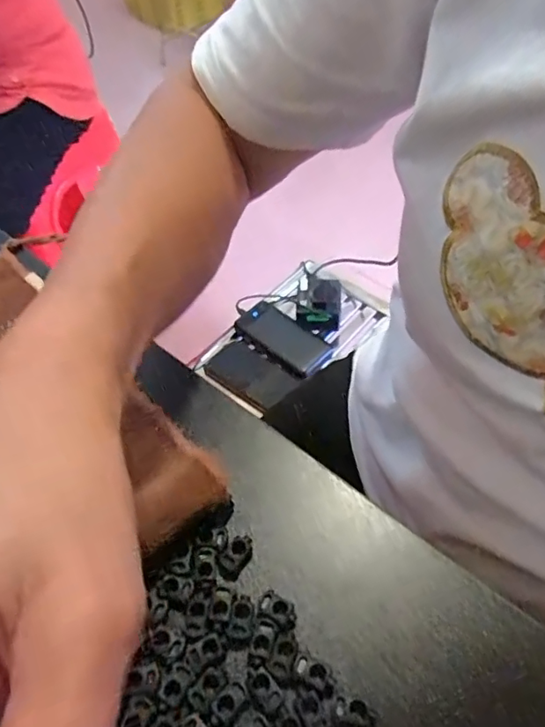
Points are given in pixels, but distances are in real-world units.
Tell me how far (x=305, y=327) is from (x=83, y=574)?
2.463 feet

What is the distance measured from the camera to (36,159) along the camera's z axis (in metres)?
0.904

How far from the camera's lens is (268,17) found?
23.8 cm

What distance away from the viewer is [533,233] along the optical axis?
0.193 m

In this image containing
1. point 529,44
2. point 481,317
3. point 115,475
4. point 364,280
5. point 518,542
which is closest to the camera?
point 115,475

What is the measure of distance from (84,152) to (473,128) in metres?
0.931

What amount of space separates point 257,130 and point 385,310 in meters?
0.652

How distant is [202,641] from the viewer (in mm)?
212

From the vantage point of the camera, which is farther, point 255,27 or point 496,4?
point 255,27

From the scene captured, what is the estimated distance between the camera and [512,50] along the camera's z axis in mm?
181

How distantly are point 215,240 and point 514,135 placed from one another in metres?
0.144

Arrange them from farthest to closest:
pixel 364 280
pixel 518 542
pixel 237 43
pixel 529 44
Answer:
pixel 364 280
pixel 518 542
pixel 237 43
pixel 529 44

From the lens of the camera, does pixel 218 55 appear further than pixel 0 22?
No

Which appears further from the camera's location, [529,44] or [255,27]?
[255,27]

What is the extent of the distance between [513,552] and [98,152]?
38.75 inches

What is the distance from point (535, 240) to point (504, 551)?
0.177m

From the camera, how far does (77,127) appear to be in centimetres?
94.0

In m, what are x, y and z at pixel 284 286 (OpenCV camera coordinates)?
(0.023, -0.139, 0.953)

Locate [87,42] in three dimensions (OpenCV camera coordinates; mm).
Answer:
(-406, -707, 1152)

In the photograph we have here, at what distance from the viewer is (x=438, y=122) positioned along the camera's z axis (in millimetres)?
205

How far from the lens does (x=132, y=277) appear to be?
196mm

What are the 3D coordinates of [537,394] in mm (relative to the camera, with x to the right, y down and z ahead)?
(110, 12, 222)

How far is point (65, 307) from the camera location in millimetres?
180
